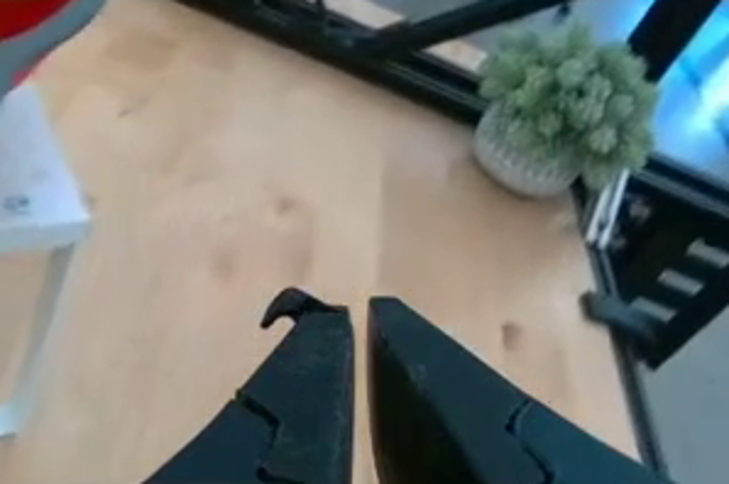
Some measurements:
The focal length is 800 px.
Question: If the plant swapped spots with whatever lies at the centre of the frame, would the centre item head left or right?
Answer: right

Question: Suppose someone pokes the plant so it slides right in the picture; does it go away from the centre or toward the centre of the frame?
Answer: away from the centre

